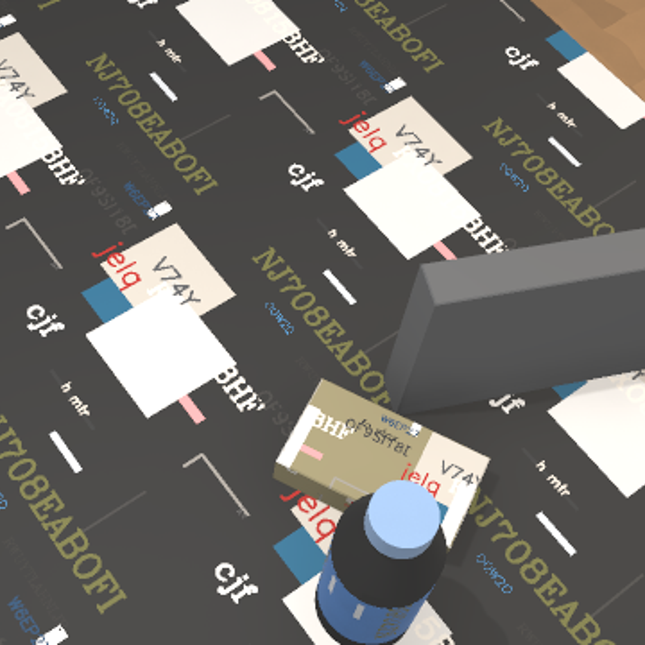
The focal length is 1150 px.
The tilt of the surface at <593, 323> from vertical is 0 deg.
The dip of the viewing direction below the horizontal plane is 58 deg.
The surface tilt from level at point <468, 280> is 0 deg.
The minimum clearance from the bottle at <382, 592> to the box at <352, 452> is 1.3 centimeters.
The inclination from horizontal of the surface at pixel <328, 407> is 0 deg.
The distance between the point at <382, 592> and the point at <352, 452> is 11.5 centimeters.
